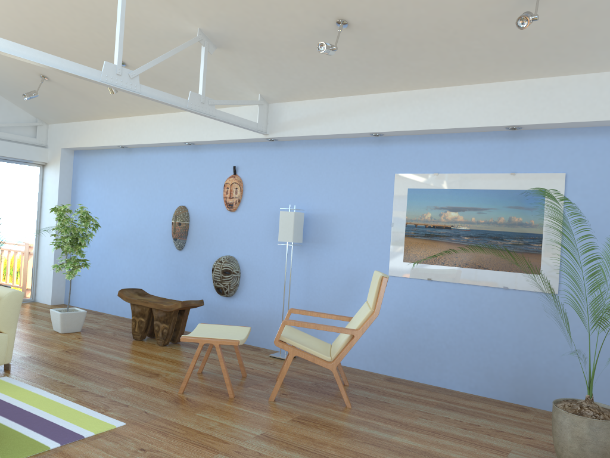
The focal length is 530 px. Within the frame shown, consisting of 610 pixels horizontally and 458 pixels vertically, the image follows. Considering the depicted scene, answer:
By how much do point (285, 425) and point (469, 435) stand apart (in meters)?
1.21

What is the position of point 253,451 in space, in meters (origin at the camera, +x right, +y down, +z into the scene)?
(-0.29, 1.27, 3.01)

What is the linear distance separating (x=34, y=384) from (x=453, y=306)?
11.1 ft

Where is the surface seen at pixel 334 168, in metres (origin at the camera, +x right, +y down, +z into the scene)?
(0.29, -0.60, 5.22)

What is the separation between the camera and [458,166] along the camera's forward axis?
14.9 feet

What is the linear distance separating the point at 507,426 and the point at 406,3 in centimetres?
304

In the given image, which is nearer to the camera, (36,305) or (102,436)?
(102,436)

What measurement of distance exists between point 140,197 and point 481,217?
14.1ft

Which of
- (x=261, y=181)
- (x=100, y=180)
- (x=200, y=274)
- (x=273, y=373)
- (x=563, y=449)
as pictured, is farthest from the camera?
(x=100, y=180)

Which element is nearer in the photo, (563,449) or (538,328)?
(563,449)

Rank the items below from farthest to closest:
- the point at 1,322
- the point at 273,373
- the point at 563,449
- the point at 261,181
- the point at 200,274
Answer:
the point at 200,274 → the point at 261,181 → the point at 273,373 → the point at 1,322 → the point at 563,449

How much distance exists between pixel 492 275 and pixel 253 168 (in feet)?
9.01

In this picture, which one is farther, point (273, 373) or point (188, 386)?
point (273, 373)

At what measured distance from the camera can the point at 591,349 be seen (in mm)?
3957

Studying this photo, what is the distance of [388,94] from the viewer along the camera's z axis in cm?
471

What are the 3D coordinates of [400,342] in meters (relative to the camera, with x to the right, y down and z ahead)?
(0.87, 1.03, 4.78)

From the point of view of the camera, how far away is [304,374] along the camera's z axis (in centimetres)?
468

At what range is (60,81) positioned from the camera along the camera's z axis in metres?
6.22

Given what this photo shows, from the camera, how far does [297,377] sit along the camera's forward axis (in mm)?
4593

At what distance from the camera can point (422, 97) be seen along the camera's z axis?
14.9 ft

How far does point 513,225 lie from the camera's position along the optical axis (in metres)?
4.28

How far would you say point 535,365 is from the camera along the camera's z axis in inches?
164

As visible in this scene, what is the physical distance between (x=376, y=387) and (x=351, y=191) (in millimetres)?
1827
